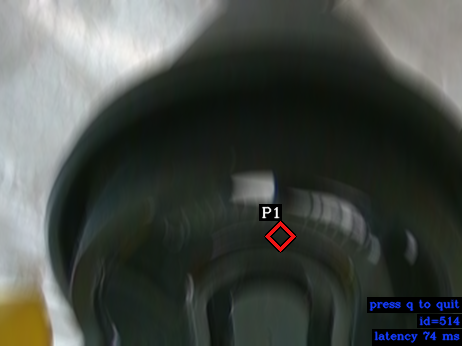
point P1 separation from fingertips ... 2.0 centimeters
